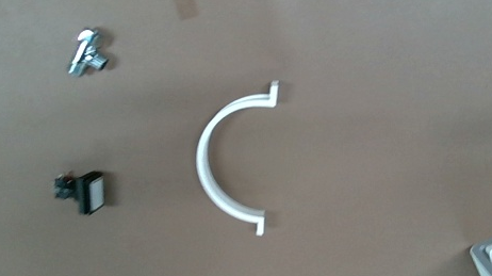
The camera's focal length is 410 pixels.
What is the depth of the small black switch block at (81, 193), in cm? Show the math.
Actual size ≈ 6.4 cm
Edges: (55, 195), (104, 192)
Size in the image = √((104 - 55)² + (195 - 192)²) = 49 px
Distance = focal length × actual size / size in the image = 410 × 6.4 / 49 = 53.6 cm
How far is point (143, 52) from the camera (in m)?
0.496
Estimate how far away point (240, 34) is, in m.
0.486
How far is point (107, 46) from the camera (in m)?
0.495
